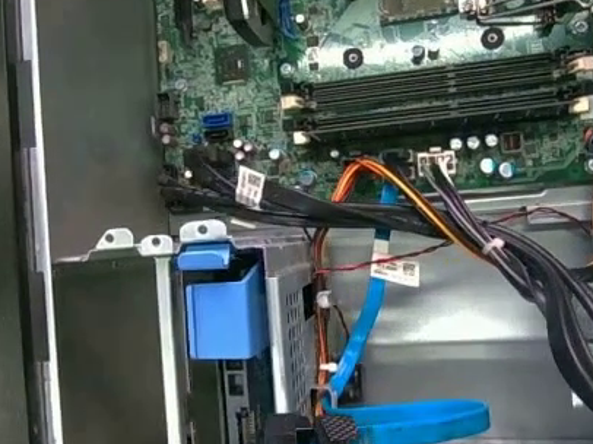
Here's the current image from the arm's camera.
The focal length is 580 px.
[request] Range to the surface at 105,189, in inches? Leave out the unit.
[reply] 10.5
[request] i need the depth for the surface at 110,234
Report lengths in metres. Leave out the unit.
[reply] 0.208
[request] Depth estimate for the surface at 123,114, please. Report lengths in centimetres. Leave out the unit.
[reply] 29.6
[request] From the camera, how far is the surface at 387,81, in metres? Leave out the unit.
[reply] 0.320
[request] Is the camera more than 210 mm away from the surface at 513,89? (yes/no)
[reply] Yes.
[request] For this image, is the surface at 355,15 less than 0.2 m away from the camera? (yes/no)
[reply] No.
